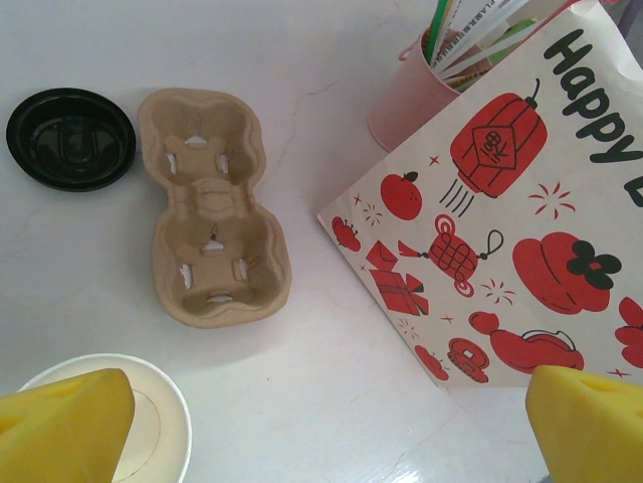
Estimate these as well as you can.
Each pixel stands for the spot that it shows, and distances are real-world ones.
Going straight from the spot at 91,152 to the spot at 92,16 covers 163 mm.
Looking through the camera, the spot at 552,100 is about 190 mm away.
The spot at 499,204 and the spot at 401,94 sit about 226 mm from each other.
